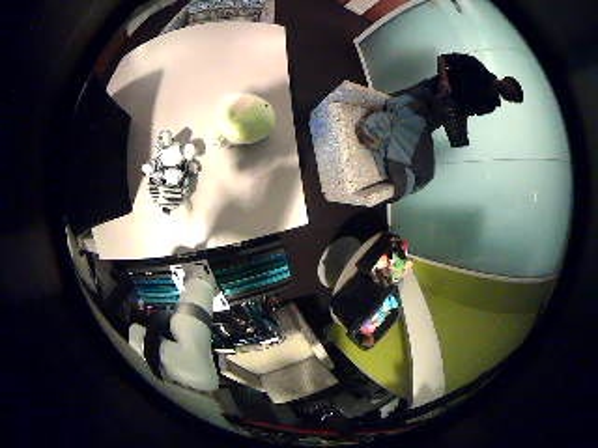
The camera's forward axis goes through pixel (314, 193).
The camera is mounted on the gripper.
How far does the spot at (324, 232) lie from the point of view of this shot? 1.361m or so.
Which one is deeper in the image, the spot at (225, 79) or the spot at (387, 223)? The spot at (387, 223) is further away.
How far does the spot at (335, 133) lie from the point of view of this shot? Roughly 0.883m.
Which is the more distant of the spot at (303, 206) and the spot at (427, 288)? It's the spot at (427, 288).
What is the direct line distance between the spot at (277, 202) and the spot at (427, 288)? They're about 2.102m apart.
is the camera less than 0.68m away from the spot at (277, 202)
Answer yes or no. Yes.
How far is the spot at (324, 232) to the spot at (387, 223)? That's roughly 1.149m.
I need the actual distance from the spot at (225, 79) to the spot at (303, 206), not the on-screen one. I get 0.446m.
